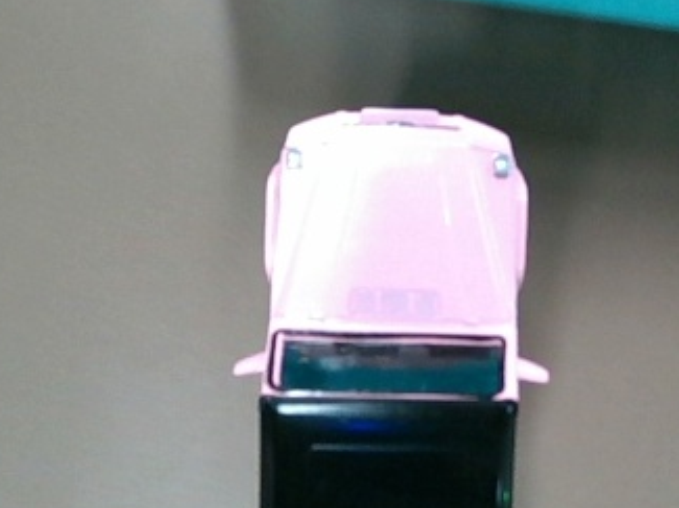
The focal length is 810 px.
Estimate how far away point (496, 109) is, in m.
0.27
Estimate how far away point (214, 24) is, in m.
0.26
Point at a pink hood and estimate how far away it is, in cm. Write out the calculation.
Pixel: (393, 237)
Opposite edges: (264, 254), (525, 254)
Apparent size = 525 - 264 = 261 px
Physical size ~ 5.1 cm
Distance from the camera = focal length * physical size / apparent size = 810 * 5.1 / 261 = 15.8 cm
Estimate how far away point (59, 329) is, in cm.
26.5
